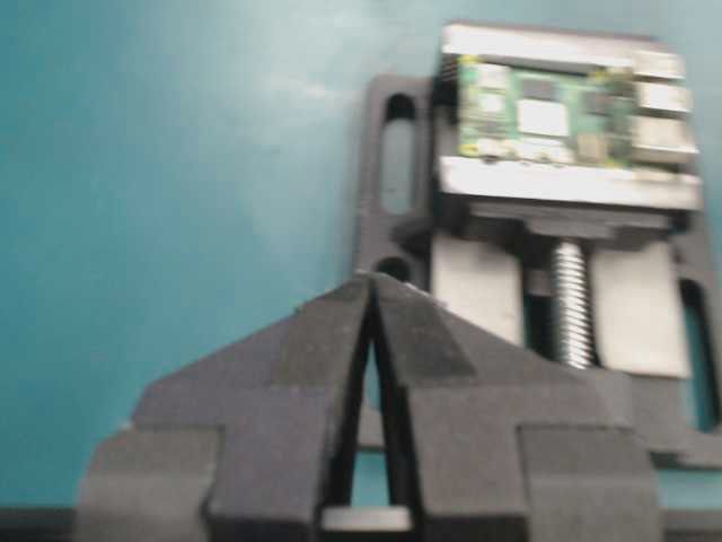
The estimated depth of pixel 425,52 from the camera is 396 millimetres.
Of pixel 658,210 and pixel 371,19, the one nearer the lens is pixel 658,210.
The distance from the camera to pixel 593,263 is 300 millimetres.
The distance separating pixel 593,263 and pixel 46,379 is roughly 232 millimetres.
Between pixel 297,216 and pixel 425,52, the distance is 128 millimetres.
